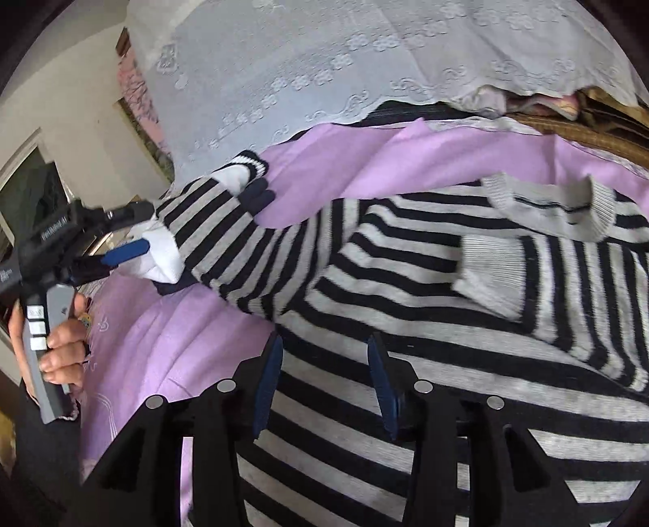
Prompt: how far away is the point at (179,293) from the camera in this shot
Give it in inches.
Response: 12.0

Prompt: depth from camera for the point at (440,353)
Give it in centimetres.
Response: 13.2

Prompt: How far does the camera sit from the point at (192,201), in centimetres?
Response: 25.9

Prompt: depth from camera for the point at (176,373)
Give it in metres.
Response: 0.210

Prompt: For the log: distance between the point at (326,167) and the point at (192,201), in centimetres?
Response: 22.8

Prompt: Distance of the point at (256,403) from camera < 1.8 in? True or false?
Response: False.

